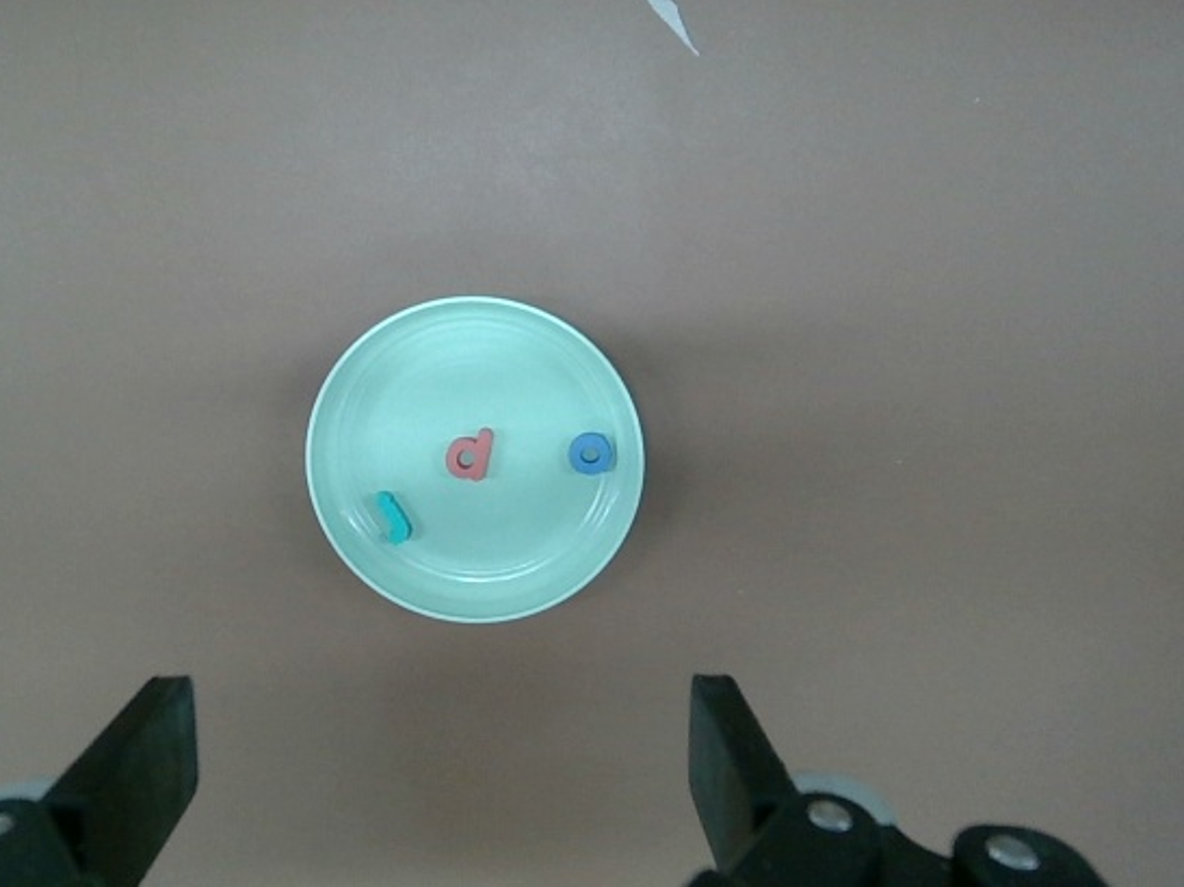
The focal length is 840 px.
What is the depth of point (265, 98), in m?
0.49
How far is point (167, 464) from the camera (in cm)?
52.3
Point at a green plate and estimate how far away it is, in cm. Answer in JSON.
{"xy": [498, 546], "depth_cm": 51.5}
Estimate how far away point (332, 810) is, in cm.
55.5
